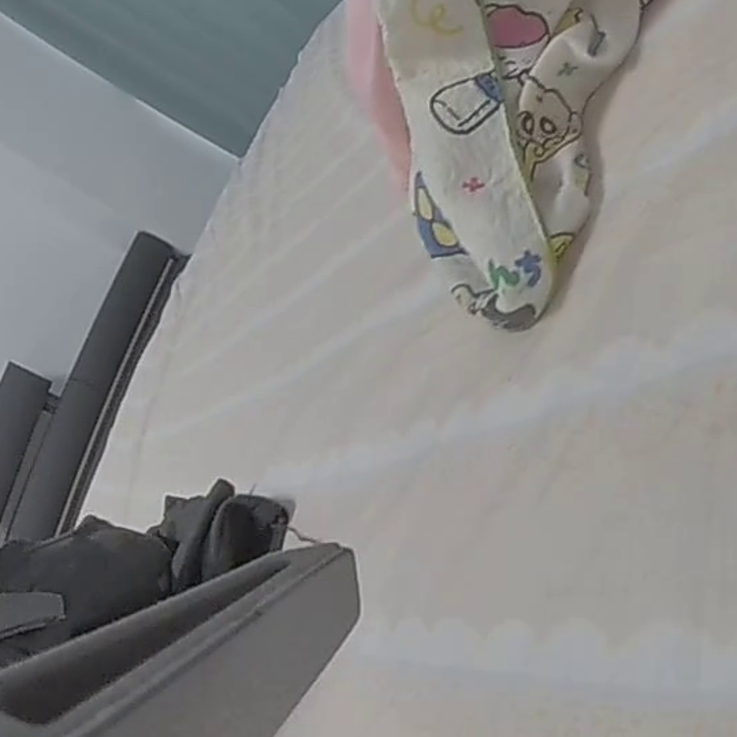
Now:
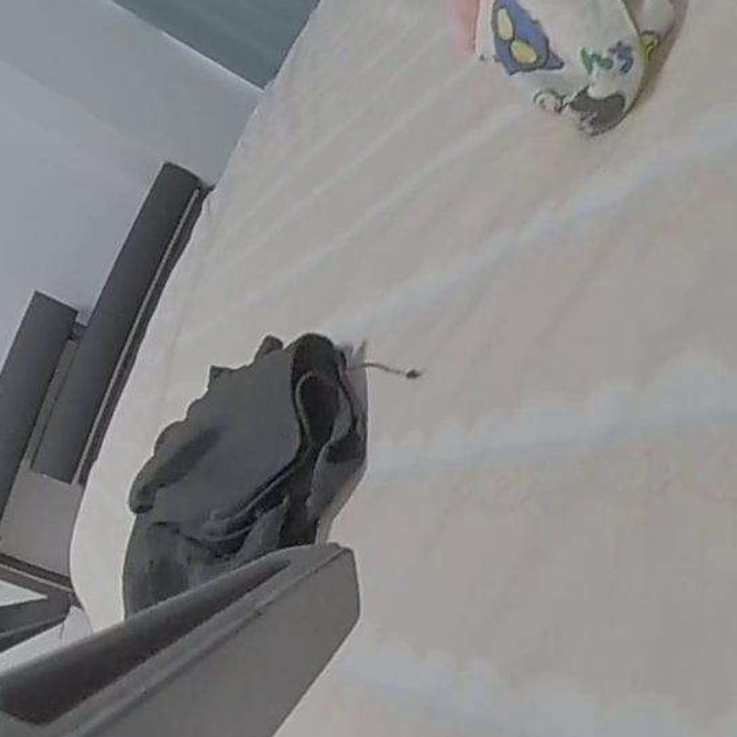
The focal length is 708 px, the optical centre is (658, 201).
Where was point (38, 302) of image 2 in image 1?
[13, 373]
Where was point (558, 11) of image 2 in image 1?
[468, 213]
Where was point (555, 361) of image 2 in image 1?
[466, 584]
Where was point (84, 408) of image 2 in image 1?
[57, 482]
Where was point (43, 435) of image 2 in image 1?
[18, 505]
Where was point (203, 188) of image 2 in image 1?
[177, 259]
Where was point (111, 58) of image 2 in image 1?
[87, 126]
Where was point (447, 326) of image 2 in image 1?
[376, 512]
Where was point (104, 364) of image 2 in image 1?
[78, 437]
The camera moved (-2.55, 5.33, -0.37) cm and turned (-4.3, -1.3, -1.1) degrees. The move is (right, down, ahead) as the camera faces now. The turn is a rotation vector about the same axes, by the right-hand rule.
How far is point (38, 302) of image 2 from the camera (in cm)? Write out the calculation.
Same point in image 1: (13, 373)
Lens distortion: too large to triangulate
Depth by eye ≈ 190.5 cm
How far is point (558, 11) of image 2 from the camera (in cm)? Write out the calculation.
Same point in image 1: (468, 213)
Lens distortion: small
With the camera's turn undone = (468, 213) rotated by (4.3, 1.3, 1.1) degrees = (485, 156)
Disparity in y = 156 - 11 = 145 px
Pixels from centre = 156 - 201 = -45 px
Depth = (focal length * move down - pixels from centre * move ahead) / disparity = (708 * 5.33 - (-45) * (-0.37)) / 145 = (3773.64 - 16.65) / 145 = 3756.99 / 145 = 25.9 cm
